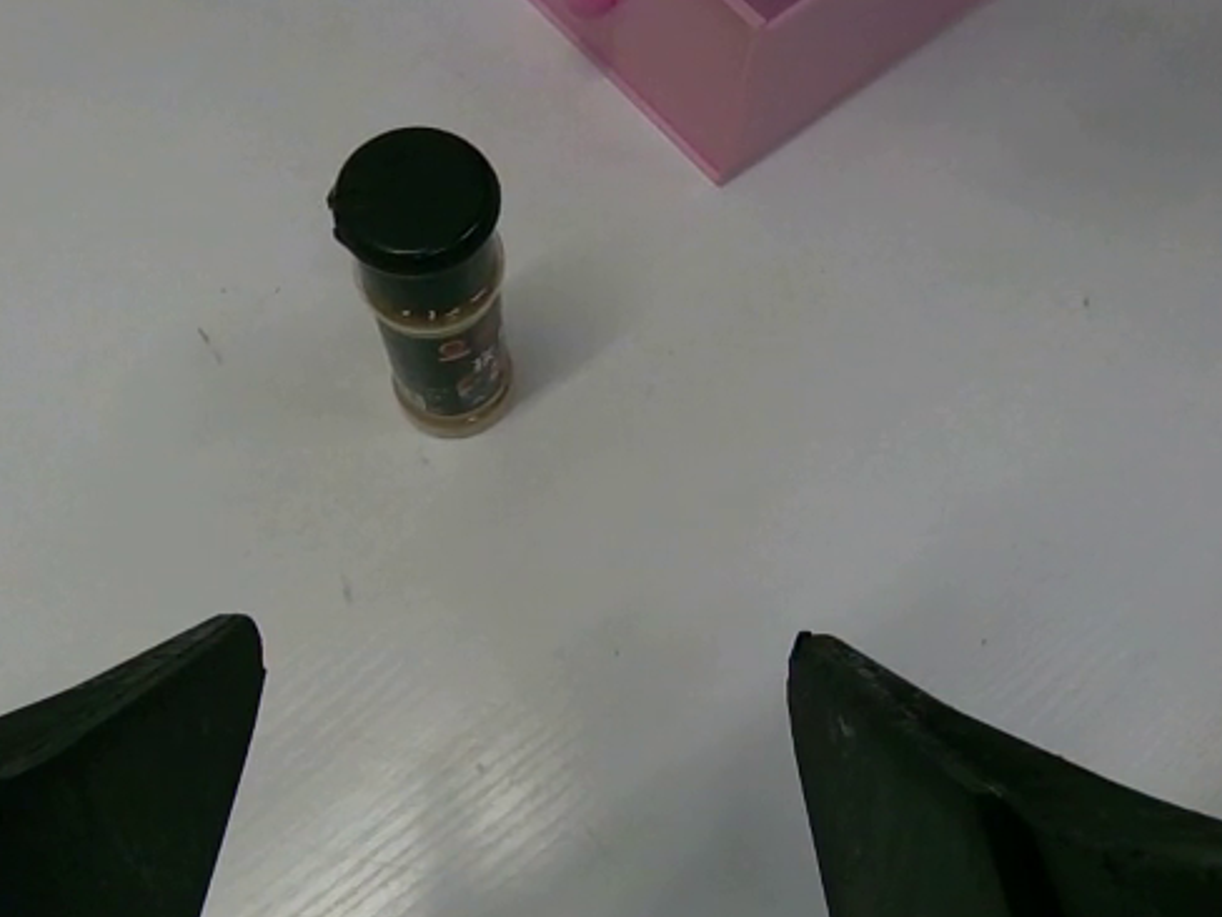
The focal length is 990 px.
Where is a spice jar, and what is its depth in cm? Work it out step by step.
Location: (416, 201)
Endpoints: (361, 286), (501, 278)
Size in the image = √((501 - 361)² + (286 - 278)²) = 140 px
True size ≈ 3.6 cm
Depth = focal length × true size / size in the image = 990 × 3.6 / 140 = 25.5 cm
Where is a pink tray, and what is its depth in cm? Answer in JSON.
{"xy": [734, 28], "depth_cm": 29.5}
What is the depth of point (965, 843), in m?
0.09
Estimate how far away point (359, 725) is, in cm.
29.6
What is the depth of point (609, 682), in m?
0.30
